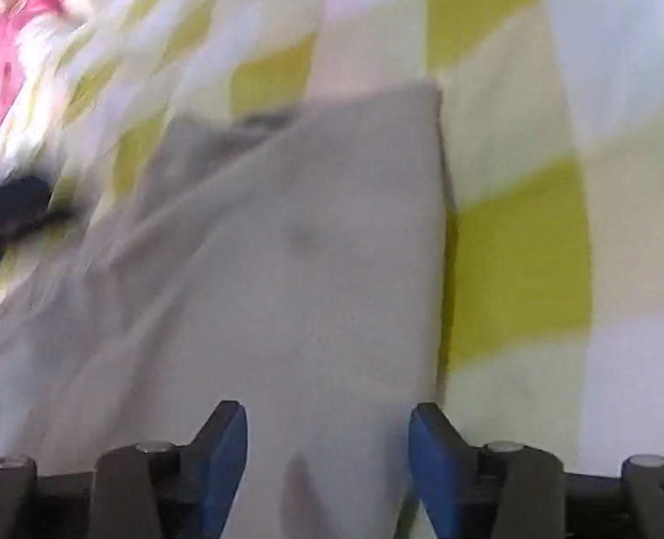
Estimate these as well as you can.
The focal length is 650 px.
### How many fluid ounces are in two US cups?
16 fluid ounces

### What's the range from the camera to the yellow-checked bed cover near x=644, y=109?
The yellow-checked bed cover near x=644, y=109 is at a depth of 142 millimeters.

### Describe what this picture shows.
A piece of grey cloth lies on a checked yellow-green and white cover, with two dark gripper fingers with blue pads at the bottom of the view.

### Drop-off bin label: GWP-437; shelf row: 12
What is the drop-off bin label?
The drop-off bin label is GWP-437.

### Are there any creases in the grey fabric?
Yes, the grey fabric has creases in it.

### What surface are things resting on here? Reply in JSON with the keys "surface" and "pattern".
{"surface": "fabric cover", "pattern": "yellow-green and white checks"}

